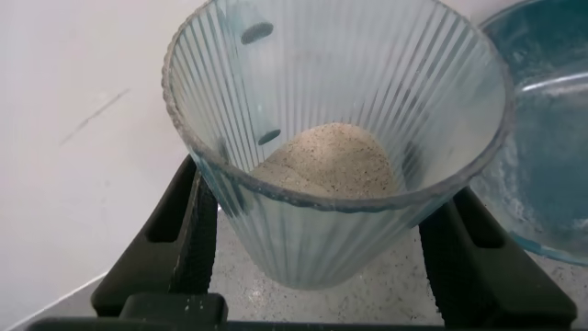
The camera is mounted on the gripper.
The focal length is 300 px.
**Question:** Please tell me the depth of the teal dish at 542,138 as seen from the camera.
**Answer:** Estimated at 26.4 cm.

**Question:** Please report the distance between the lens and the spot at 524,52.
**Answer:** Roughly 26.2 cm from the viewpoint.

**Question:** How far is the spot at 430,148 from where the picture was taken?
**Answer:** I'd estimate 10.9 cm.

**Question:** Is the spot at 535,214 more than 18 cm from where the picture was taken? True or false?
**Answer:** true

